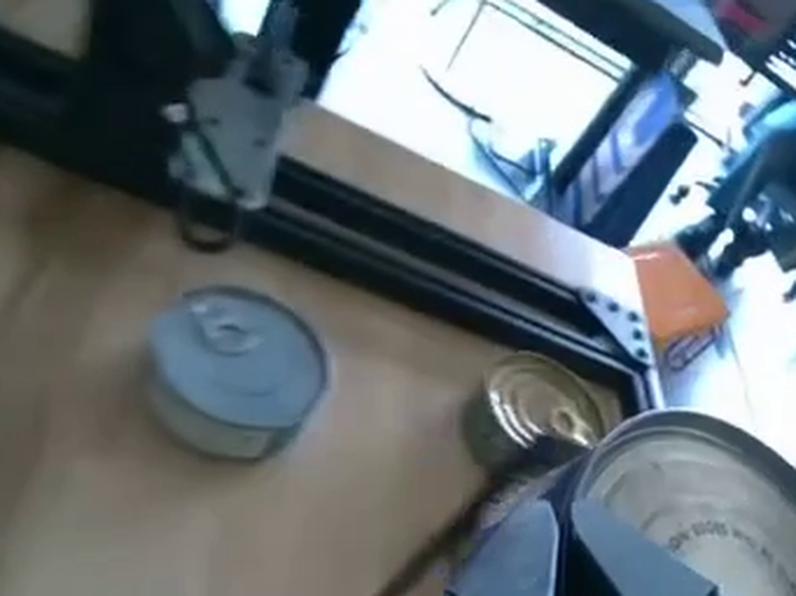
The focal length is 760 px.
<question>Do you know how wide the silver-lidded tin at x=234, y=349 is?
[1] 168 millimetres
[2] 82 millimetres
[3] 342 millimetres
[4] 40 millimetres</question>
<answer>2</answer>
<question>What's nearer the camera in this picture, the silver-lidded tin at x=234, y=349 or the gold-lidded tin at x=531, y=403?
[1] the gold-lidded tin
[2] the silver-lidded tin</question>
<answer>2</answer>
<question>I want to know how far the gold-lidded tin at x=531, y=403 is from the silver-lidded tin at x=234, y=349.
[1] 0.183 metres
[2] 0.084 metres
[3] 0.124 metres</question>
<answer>1</answer>
